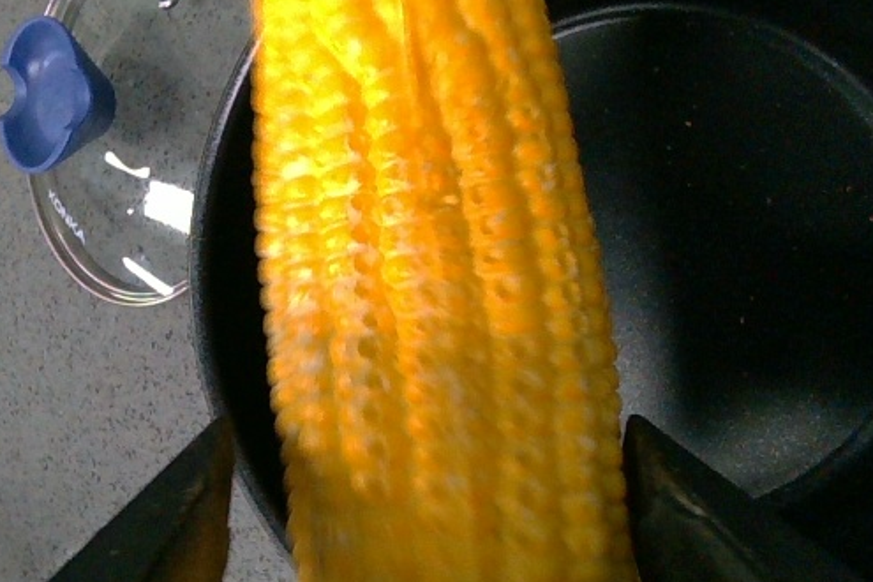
From the tips of the fingers, how far is it to the lid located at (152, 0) in centimetres? Leave out the unit. -> 27.0
What move in the plane perpendicular to the gripper's axis makes the tool tip face the corn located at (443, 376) head-on in centimetres? Leave out the unit. Positive means right and down. -> [0.3, -1.6]
From where this photo was taken, how far away is the corn in centimetres? Leave out the unit. -> 8.5
